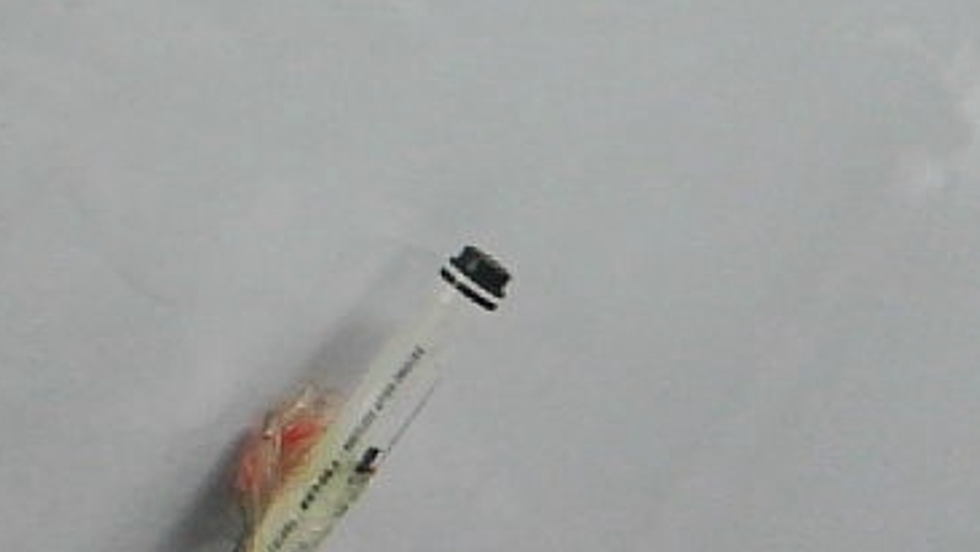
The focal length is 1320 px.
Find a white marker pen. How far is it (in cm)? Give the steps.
Position in the image: (277, 550)
Opposite edges: (318, 440), (370, 478)
Apparent size = sqrt((370 - 318)**2 + (478 - 440)**2) = 64 px
Physical size ~ 1.5 cm
Depth = focal length * physical size / apparent size = 1320 * 1.5 / 64 = 30.9 cm
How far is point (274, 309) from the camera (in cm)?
30.0
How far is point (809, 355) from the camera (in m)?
0.37
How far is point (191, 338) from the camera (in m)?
0.30
